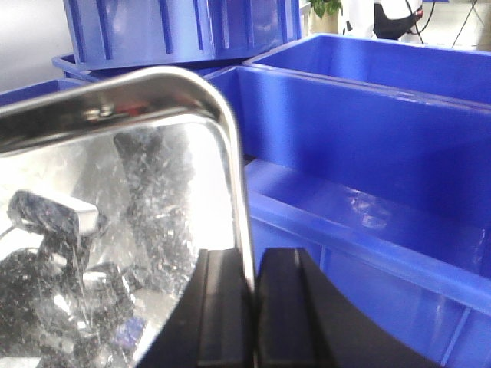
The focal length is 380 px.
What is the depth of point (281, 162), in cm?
68.1
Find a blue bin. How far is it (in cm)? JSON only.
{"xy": [123, 34], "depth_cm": 67.3}
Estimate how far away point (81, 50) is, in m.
0.722
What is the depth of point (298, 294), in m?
0.091
